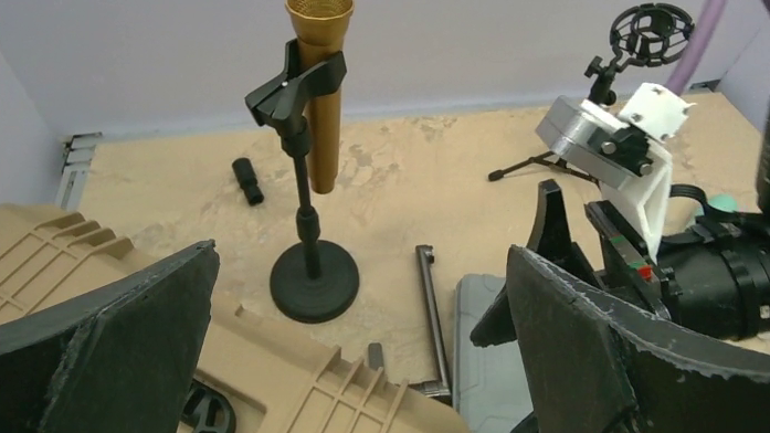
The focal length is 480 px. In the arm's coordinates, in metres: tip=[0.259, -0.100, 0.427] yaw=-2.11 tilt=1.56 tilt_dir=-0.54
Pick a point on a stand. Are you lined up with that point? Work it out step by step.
Stand: pixel (314, 272)
Going straight down, the gripper lands at: (360, 422)
Offset right in the picture ~ -0.061 m
Offset up in the picture ~ 0.208 m
Picture right, in the arm's axes = (cos(yaw), sin(yaw)) = (cos(-2.11), sin(-2.11)) = (-0.513, -0.858)
Picture up, in the arm's axes = (-sin(yaw), cos(yaw)) = (0.858, -0.513)
Move = offset right * picture right + offset up * picture up = -0.061 * (-0.513, -0.858) + 0.208 * (0.858, -0.513) = (0.210, -0.054) m
New position = tip + move = (0.259, -0.100) + (0.210, -0.054) = (0.469, -0.154) m
Length of the move = sqrt(0.210**2 + (-0.054)**2) = 0.217 m
Lined up (within 0.02 m)? 0.217 >= 0.02, so no
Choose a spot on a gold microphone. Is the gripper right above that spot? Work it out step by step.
Gold microphone: pixel (320, 6)
Going straight down, the gripper lands at: (360, 422)
Offset right in the picture ~ -0.035 m
Offset up in the picture ~ 0.226 m
Picture right, in the arm's axes = (cos(yaw), sin(yaw)) = (cos(-2.11), sin(-2.11)) = (-0.513, -0.858)
Picture up, in the arm's axes = (-sin(yaw), cos(yaw)) = (0.858, -0.513)
Move = offset right * picture right + offset up * picture up = -0.035 * (-0.513, -0.858) + 0.226 * (0.858, -0.513) = (0.212, -0.086) m
New position = tip + move = (0.259, -0.100) + (0.212, -0.086) = (0.471, -0.186) m
Length of the move = sqrt(0.212**2 + (-0.086)**2) = 0.229 m
Lined up (within 0.02 m)? 0.229 >= 0.02, so no
